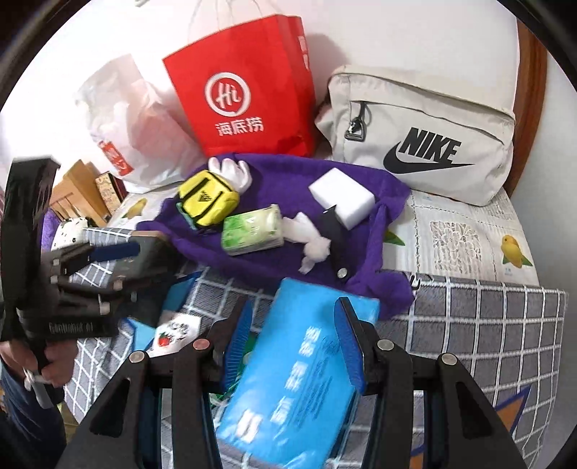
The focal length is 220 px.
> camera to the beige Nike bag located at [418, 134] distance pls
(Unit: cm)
24.5 centimeters
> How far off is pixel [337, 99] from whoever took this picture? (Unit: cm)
29.1 centimeters
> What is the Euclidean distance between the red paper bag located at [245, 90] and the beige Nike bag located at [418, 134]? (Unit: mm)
268 millimeters
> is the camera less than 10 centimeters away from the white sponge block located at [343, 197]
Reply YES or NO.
NO
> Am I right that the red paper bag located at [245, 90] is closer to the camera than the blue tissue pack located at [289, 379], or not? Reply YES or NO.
NO
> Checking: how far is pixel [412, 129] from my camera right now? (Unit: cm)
24.6 centimeters
